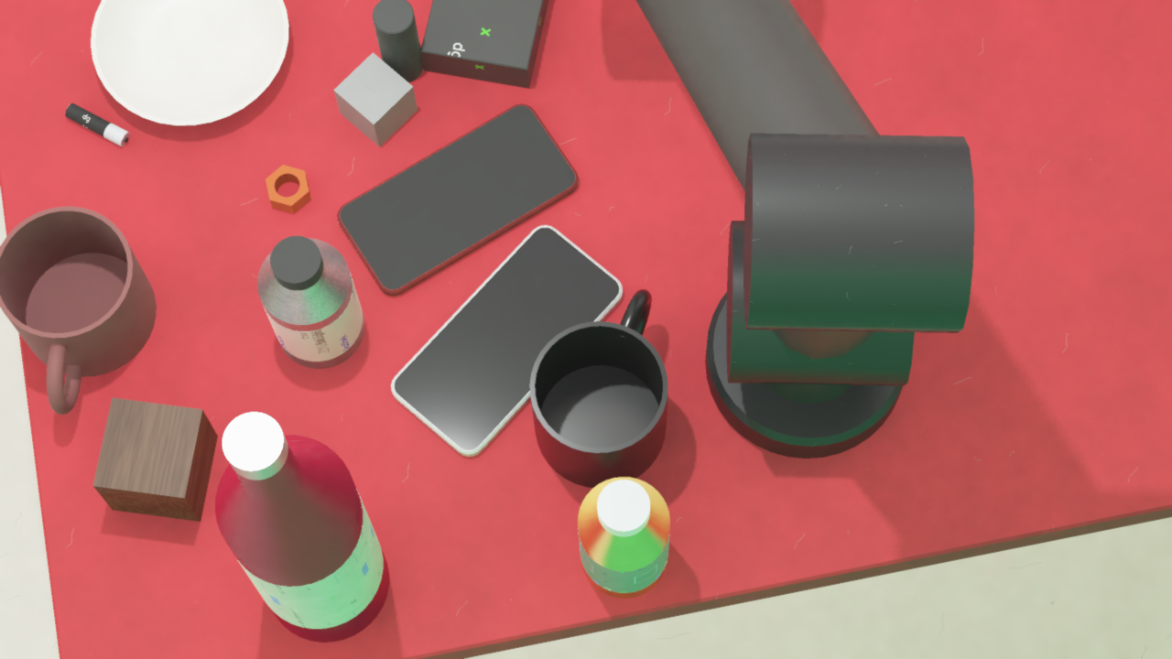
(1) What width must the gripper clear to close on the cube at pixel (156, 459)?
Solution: About 0.2 feet.
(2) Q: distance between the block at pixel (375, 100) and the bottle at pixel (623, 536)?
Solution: About 1.2 feet.
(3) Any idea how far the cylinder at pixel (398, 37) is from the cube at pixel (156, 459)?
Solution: About 1.0 feet.
